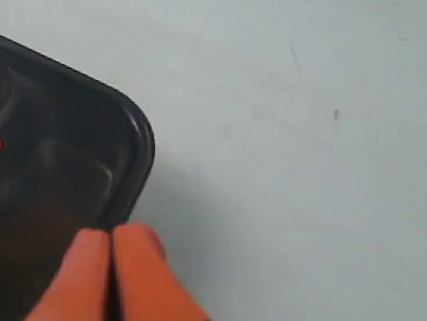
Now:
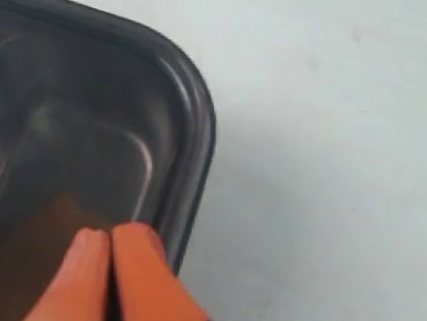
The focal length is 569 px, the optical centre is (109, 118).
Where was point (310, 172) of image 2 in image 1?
[219, 201]
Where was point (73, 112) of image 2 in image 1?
[66, 146]
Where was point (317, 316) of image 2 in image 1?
[215, 291]
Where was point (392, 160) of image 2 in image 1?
[273, 198]
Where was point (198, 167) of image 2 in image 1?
[143, 169]
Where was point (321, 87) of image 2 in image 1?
[231, 148]
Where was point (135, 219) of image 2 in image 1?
[101, 217]
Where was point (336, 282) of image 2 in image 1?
[229, 271]
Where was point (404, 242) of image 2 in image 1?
[276, 250]
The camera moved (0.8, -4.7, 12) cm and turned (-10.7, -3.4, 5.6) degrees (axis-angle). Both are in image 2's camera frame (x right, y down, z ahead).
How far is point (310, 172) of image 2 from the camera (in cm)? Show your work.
Same point in image 1: (219, 201)
Lens distortion: small
Without the rotation = (219, 201) rotated by (10.7, 3.4, -5.6) degrees = (256, 82)
Parallax in y = 82 - 172 = -90 px
Pixels from centre = 82 - 118 = -36 px
Depth = (focal length · move down - pixels from centre · move ahead) / parallax = (569 · (-4.7) - (-36) · 12) / (-90) = (-2674.3 - (-432)) / (-90) = -2242.3 / (-90) = 24.9 cm
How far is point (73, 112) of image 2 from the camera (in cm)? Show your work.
Same point in image 1: (66, 146)
Lens distortion: small
Without the rotation = (66, 146) rotated by (10.7, 3.4, -5.6) degrees = (97, 42)
Parallax in y = 42 - 112 = -70 px
Pixels from centre = 42 - 118 = -76 px
Depth = (focal length · move down - pixels from centre · move ahead) / parallax = (569 · (-4.7) - (-76) · 12) / (-70) = (-2674.3 - (-912)) / (-70) = -1762.3 / (-70) = 25.2 cm
